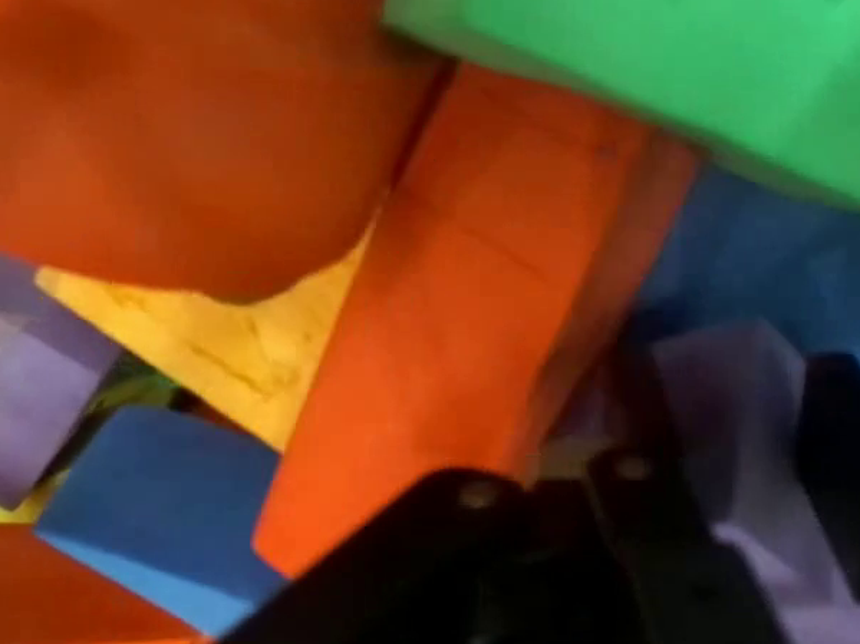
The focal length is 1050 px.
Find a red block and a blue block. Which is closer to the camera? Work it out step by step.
Red block: pixel (531, 205), depth ≈ 15.3 cm
Blue block: pixel (162, 492), depth ≈ 20.3 cm
Comparison: 15.3 < 20.3
Closer: red block
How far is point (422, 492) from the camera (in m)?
0.118
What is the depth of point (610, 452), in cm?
12.9
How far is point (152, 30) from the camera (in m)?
0.132
